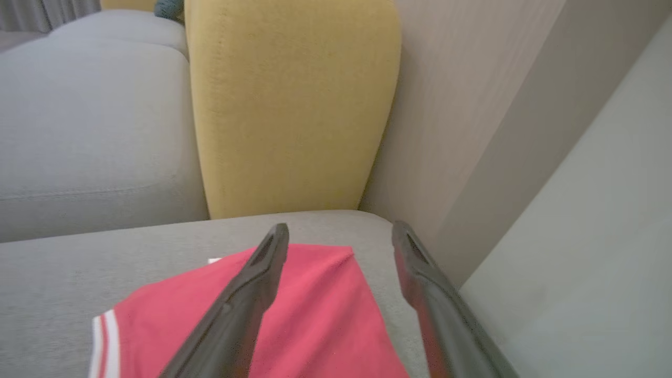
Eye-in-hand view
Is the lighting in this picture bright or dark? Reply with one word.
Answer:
Bright
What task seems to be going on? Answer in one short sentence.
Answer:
The gripper seems to be about to pick up the red cloth from the sofa.
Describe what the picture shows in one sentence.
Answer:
Two dark gripper fingers reach over a red cloth with white trim lying on a grey sofa, with a yellow cushion behind it and a pale wall to the right.
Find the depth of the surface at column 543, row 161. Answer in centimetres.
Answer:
31.9cm
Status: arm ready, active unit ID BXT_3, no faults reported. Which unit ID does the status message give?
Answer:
Unit ID BXT_3
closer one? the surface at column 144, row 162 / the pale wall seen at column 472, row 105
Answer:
the pale wall seen at column 472, row 105
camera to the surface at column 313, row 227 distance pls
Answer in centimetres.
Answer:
37.7cm
